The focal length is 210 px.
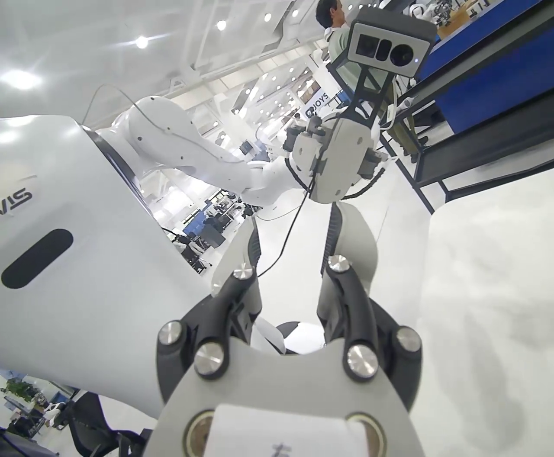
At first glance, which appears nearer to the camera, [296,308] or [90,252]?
[90,252]

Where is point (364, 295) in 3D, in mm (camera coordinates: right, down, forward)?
(29, 28, 75)

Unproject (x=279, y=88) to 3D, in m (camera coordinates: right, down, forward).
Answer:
(-0.148, -3.657, 5.704)

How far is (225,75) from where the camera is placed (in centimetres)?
469.7

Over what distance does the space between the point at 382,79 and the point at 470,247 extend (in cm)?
30.2

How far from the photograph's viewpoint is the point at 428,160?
3.757 ft

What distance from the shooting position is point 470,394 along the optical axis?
20.1 cm

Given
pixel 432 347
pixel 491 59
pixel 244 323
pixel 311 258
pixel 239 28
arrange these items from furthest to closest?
1. pixel 239 28
2. pixel 311 258
3. pixel 491 59
4. pixel 432 347
5. pixel 244 323

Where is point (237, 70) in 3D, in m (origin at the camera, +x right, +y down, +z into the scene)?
(-1.139, -3.591, 4.860)

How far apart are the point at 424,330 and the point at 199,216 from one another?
492.7 centimetres

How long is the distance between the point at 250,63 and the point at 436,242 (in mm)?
6185

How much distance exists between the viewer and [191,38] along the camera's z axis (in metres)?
3.500

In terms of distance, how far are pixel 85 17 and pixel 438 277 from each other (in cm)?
420.4

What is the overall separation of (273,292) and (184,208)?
4.058 metres

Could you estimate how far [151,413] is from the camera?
273 mm

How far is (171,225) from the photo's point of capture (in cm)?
508.8

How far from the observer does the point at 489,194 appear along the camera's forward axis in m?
0.376

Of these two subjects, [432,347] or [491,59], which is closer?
[432,347]

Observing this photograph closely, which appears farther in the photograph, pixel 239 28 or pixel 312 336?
pixel 239 28

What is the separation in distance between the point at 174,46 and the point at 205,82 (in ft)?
3.464

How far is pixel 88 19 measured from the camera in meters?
2.201

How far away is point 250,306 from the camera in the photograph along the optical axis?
0.275ft

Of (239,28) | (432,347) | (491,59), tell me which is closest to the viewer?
(432,347)
